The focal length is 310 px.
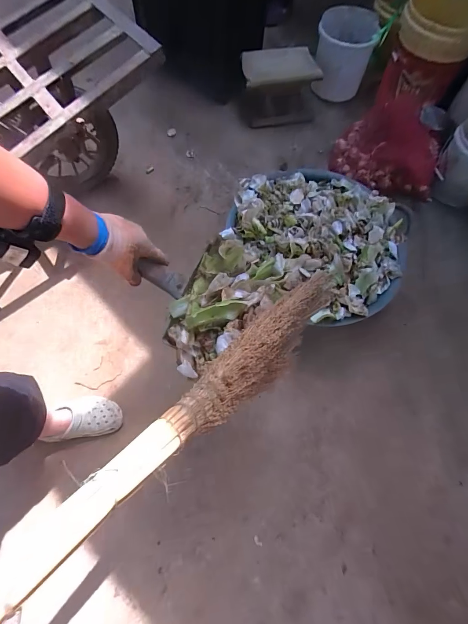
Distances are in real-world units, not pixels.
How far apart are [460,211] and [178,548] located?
4.835 feet

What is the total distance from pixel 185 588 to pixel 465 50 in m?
1.944

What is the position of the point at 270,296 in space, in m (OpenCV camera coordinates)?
(0.062, -0.026, 0.540)

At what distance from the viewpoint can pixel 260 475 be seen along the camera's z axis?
84.9 cm

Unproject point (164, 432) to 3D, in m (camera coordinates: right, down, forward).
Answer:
(-0.080, 0.138, 0.359)

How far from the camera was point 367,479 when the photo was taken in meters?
0.849

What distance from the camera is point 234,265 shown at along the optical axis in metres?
0.538

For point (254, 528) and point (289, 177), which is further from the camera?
point (289, 177)

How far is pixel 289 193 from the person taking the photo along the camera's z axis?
3.025ft

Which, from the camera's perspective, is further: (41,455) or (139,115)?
(139,115)

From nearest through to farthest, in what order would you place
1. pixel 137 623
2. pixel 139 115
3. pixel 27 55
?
pixel 137 623, pixel 27 55, pixel 139 115

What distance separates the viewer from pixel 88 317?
1001mm

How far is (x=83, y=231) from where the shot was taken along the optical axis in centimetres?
38.4

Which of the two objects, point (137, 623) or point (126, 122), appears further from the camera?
point (126, 122)

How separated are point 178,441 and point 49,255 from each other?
3.080ft

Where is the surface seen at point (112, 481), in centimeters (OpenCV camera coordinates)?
(-11.8, 16.4, 30.4)

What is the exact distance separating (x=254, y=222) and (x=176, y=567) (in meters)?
0.911

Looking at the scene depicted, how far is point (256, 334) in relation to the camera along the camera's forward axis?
444 millimetres

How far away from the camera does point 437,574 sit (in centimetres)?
76.2

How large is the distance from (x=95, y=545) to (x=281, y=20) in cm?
230.7

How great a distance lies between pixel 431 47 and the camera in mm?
1197

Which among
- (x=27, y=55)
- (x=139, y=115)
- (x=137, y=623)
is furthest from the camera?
(x=139, y=115)

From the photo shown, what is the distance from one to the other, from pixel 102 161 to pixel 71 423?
33.94 inches
